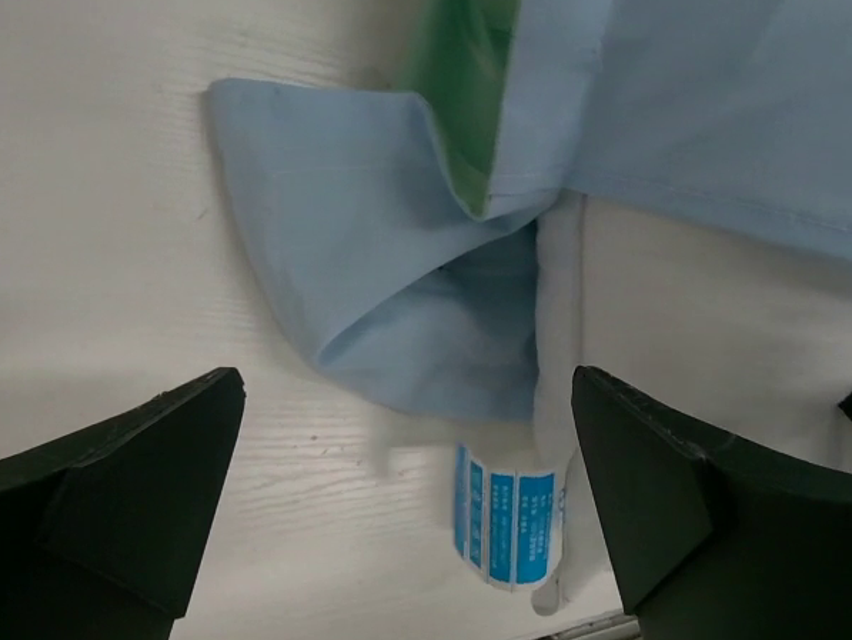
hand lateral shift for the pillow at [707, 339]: Right by 10 cm
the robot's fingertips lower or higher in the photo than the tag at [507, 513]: Higher
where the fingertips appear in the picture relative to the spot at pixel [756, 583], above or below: Above
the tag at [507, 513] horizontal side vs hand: Right
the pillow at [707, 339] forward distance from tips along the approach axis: 3 cm
